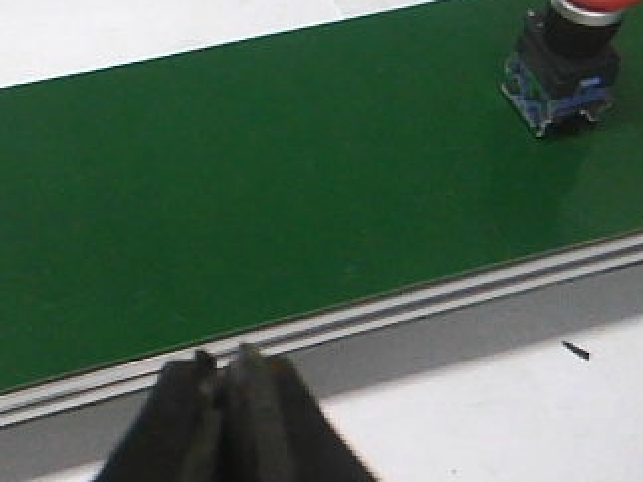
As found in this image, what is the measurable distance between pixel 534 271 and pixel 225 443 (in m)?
0.29

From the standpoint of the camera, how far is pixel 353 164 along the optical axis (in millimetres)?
402

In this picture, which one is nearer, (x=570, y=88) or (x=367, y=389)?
(x=570, y=88)

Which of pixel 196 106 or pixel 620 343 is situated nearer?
pixel 196 106

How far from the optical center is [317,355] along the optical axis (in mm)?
426

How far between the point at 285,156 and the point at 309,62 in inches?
2.27

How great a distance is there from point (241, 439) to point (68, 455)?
12.15 inches

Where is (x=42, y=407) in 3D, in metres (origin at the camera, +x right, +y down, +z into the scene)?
(-0.098, 0.059, 0.340)

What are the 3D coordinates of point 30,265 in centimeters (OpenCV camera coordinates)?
(-10.9, 1.0, 36.0)

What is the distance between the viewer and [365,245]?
1.238 ft

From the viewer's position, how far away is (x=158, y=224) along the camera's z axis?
37.6 centimetres

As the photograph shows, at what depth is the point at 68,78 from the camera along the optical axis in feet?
1.38

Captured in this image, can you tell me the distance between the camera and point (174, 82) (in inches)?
16.68

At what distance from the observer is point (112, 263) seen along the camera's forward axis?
14.32 inches

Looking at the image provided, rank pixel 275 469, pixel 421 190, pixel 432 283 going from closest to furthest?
pixel 275 469 < pixel 432 283 < pixel 421 190

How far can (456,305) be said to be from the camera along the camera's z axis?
1.262 ft

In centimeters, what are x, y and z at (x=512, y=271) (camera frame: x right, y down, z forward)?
(7.1, 1.1, 37.9)

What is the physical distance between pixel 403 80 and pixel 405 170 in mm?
52

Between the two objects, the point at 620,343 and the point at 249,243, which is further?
the point at 620,343

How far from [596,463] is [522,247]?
3.74 inches

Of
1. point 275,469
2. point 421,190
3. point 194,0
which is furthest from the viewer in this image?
point 194,0

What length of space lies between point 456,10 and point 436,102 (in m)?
0.06

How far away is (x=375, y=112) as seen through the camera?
16.54 inches
